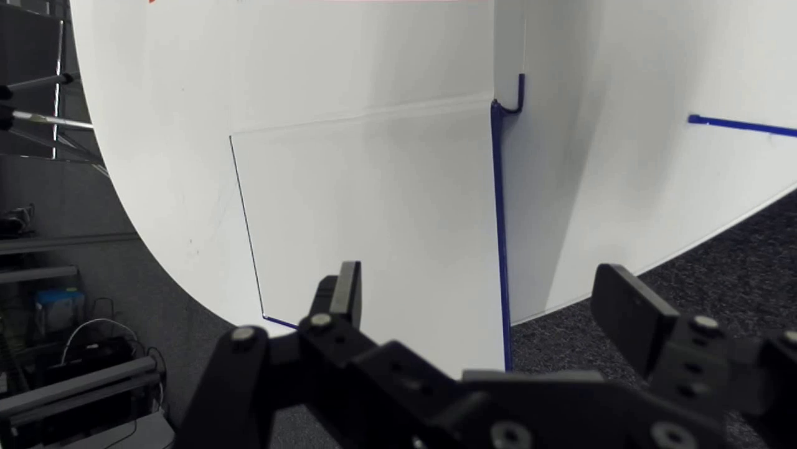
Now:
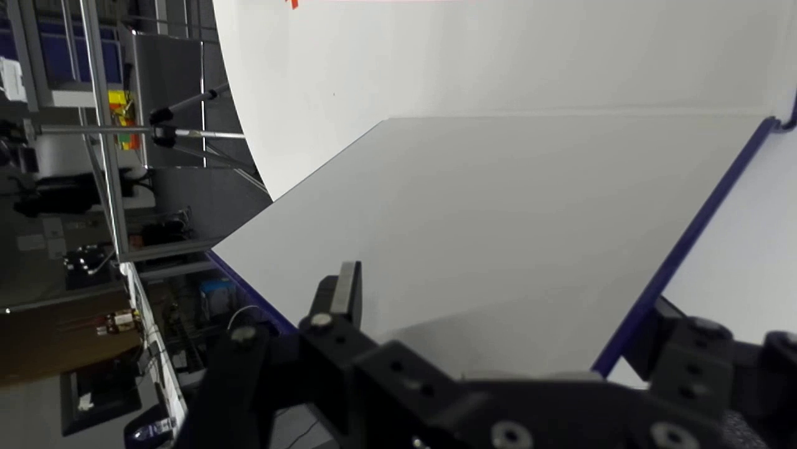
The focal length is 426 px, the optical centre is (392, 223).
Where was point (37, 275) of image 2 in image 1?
out of view
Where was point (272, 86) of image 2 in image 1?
[123, 77]
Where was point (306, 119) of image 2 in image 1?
[155, 113]
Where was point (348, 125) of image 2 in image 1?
[193, 123]
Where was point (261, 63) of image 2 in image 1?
[114, 51]
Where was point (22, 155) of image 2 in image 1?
out of view
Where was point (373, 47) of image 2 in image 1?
[219, 53]
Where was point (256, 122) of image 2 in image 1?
[104, 111]
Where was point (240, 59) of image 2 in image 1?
[92, 44]
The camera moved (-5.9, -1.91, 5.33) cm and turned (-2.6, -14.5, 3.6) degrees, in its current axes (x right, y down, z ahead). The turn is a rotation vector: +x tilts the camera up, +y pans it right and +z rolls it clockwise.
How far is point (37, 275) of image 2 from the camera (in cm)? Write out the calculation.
Match in image 1: out of view, so can't triangulate
Estimated depth ≈ 465.0 cm
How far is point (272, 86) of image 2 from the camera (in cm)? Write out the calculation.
Match in image 1: (123, 77)
Lens distortion: small
Corrected for the turn = (123, 77) rotated by (2.6, 14.5, -3.6) degrees = (245, 86)
Parallax in x = 245 − 272 = -27 px
Pixels from centre = 245 − 392 = -147 px
Depth = (focal length × move right − pixels from centre × move ahead) ÷ parallax = (426 × (-5.9) − (-147) × 5.33) ÷ (-27) = (-2513.4 − (-783.51)) ÷ (-27) = -1729.89 ÷ (-27) = 64.1 cm
